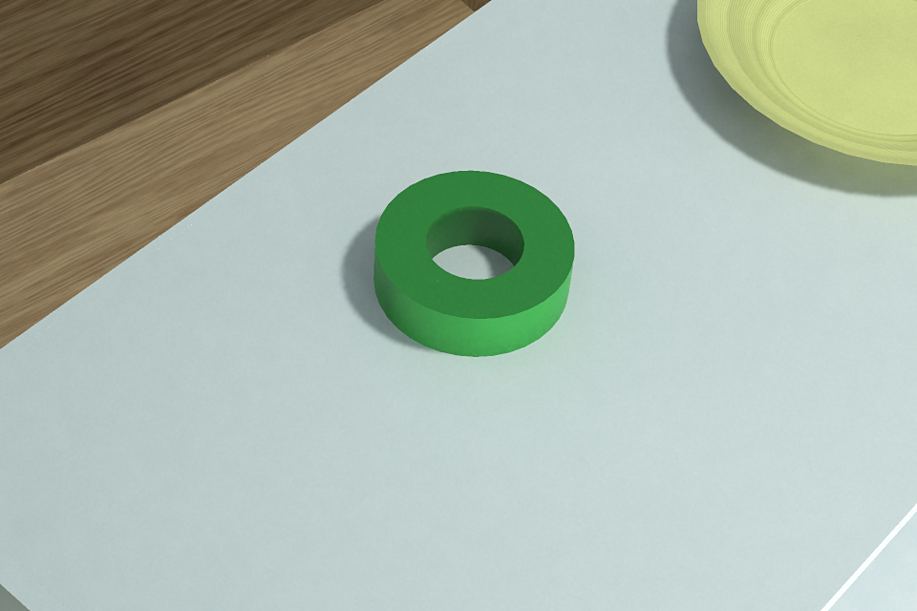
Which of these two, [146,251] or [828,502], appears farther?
[146,251]

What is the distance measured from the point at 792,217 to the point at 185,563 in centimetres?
24.5

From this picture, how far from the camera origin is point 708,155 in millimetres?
673

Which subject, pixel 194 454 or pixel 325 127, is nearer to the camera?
pixel 194 454

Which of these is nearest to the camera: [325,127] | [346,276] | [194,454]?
[194,454]

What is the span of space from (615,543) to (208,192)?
0.73 metres

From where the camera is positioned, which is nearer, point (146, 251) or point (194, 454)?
point (194, 454)

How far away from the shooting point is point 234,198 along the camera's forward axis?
64.7 cm

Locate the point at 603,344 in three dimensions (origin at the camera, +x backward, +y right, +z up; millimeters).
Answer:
(-614, 47, -13)

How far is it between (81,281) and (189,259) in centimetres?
58.1

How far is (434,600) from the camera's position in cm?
54.8

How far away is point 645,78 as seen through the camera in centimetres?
69.7

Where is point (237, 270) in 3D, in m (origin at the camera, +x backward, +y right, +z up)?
(-0.626, -0.073, 0.012)

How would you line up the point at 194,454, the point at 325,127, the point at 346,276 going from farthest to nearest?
1. the point at 325,127
2. the point at 346,276
3. the point at 194,454

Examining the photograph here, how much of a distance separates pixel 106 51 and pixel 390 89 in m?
2.00

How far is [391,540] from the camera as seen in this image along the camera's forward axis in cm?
56.1

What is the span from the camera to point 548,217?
623 millimetres

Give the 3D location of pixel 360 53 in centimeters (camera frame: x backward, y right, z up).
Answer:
(-134.0, -6.9, 17.8)

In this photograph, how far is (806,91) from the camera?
69.2 cm

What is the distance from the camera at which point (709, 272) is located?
63.7cm

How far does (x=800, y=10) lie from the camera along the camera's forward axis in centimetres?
72.1

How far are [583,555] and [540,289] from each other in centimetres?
9.0

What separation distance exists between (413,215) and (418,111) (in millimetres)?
72
